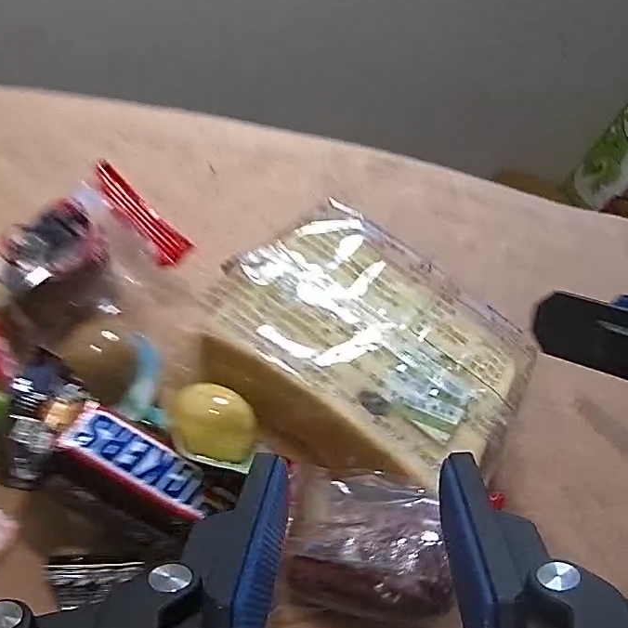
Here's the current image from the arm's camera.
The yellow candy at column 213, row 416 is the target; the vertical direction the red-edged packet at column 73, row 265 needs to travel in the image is down.
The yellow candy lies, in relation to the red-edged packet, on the right side of it in the image.
